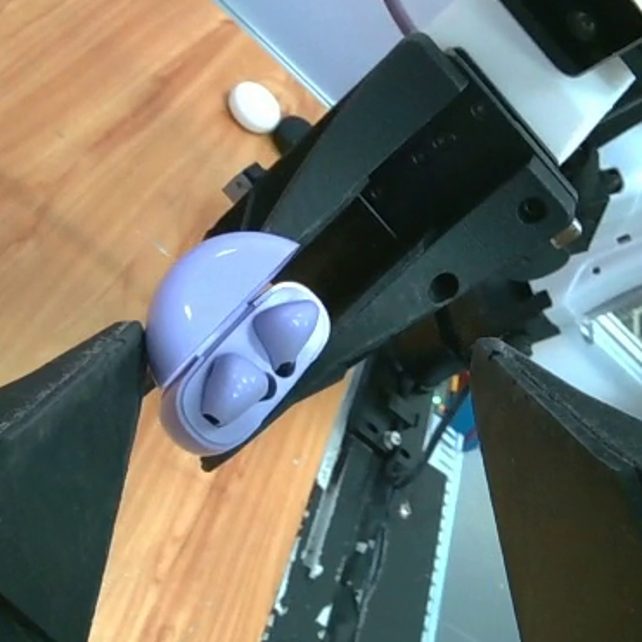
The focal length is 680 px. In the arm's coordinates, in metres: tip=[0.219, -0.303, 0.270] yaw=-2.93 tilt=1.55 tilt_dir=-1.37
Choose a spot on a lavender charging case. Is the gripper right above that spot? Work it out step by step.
Lavender charging case: at (232, 336)
Spot straight below the gripper: (271, 363)
Gap right in the image ≈ -0.011 m
Gap up in the image ≈ 0.003 m
Image right, in the arm's axes = (cos(yaw), sin(yaw)) = (cos(-2.93), sin(-2.93)) = (-0.978, -0.210)
Image up, in the arm's axes = (-sin(yaw), cos(yaw)) = (0.210, -0.978)
Move = gap right * image right + gap up * image up = -0.011 * (-0.978, -0.210) + 0.003 * (0.210, -0.978) = (0.011, -0.001) m
Goal = tip + move = (0.219, -0.303) + (0.011, -0.001) = (0.230, -0.304) m
Length of the move = sqrt(0.011^2 + (-0.001)^2) = 0.011 m
Lined up (within 0.02 m)? 0.011 < 0.02, so yes
